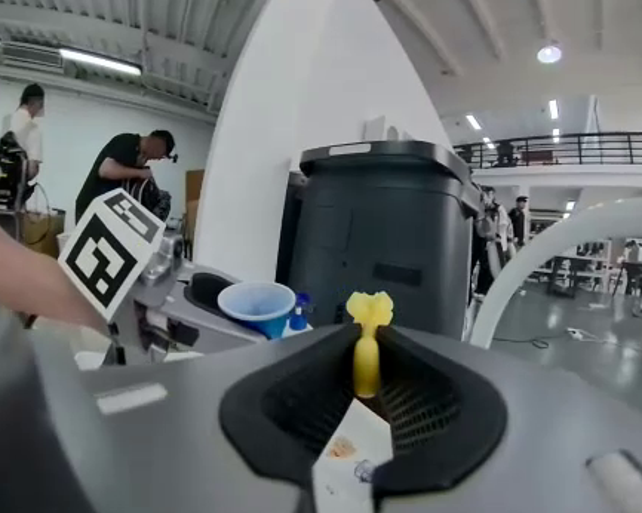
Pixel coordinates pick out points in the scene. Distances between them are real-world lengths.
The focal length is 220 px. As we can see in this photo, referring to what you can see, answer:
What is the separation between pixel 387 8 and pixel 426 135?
3253 millimetres

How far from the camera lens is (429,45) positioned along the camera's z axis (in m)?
3.27

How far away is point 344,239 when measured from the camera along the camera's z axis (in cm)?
60.2

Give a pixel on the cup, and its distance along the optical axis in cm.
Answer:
[257,304], 25.0 cm

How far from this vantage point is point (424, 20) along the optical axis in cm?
266.1

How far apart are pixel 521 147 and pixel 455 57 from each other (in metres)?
2.75

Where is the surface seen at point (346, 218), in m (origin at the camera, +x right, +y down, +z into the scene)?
(0.067, -0.102, 0.599)

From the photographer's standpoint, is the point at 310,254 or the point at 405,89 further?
the point at 405,89

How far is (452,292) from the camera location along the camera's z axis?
1.631ft

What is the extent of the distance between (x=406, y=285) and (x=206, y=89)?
148.55 inches

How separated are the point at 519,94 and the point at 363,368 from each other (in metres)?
6.17

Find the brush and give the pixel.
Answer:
(369,346)

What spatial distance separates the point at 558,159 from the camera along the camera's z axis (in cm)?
278.7

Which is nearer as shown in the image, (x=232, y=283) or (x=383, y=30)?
(x=232, y=283)

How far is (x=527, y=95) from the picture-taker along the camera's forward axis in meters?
2.72

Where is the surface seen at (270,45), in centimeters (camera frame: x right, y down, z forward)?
(-20.0, -65.3, 53.0)

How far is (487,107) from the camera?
3506 mm

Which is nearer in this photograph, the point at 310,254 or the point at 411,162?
the point at 411,162

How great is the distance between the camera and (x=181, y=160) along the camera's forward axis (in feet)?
9.90
